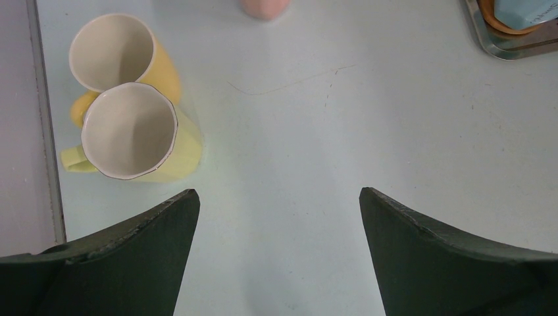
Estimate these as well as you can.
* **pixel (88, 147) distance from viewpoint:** 23.4 centimeters
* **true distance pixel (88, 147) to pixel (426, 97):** 37.0 centimeters
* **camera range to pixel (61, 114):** 35.6 centimeters
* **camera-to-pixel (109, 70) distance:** 30.0 centimeters
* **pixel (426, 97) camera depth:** 35.4 centimeters
